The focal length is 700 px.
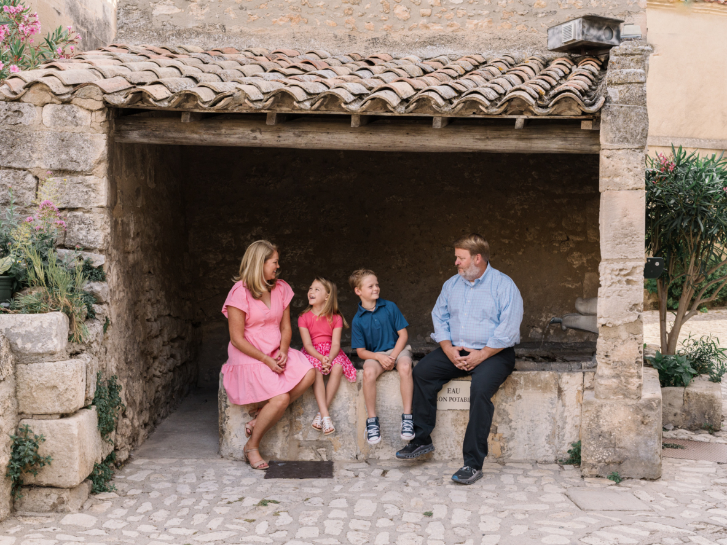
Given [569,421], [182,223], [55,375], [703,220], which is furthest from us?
[182,223]

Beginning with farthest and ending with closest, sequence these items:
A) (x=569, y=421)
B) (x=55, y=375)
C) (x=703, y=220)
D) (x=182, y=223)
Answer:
(x=182, y=223) > (x=703, y=220) > (x=569, y=421) > (x=55, y=375)

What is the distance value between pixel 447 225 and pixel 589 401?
303 centimetres

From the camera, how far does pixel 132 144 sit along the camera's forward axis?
5.09 meters

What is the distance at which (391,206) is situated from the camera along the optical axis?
7.13m

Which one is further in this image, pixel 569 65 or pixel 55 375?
pixel 569 65

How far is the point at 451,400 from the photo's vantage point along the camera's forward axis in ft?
15.4

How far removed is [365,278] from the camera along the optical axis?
4.80m

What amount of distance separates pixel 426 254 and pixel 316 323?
8.11 feet

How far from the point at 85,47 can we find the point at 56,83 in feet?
15.4

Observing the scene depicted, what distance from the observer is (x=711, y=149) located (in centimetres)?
1298

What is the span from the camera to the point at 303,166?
7.08 metres

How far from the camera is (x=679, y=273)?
20.2 feet

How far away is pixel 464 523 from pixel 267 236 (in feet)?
13.3

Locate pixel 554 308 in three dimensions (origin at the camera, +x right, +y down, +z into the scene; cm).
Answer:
(192, 37, 706)

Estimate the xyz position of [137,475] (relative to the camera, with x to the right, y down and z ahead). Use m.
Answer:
(-1.43, 1.29, 4.45)

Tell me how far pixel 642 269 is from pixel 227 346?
14.0 ft

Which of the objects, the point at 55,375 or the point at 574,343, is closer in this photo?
the point at 55,375

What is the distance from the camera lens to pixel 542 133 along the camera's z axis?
4.63 meters

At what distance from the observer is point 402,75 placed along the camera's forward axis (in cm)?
503

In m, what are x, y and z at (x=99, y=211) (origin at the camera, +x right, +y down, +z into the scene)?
(-1.66, -0.39, 4.41)

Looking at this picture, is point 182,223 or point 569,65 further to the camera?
point 182,223

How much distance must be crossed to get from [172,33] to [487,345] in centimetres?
394
